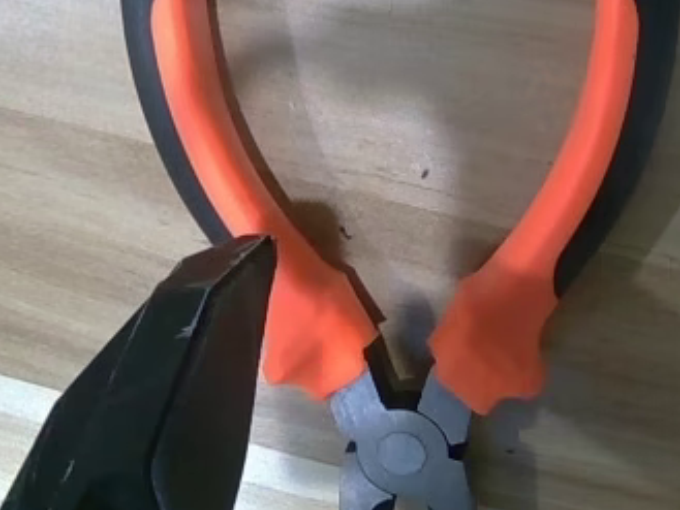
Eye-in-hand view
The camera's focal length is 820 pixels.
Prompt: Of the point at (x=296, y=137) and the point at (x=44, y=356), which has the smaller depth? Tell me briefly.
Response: The point at (x=296, y=137), it seems.

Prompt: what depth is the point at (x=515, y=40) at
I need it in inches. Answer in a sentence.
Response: That's 5.4 inches.

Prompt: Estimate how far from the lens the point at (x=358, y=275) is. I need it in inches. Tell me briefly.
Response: Approximately 6.2 inches.

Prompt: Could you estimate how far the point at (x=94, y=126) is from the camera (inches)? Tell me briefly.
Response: 6.5 inches.

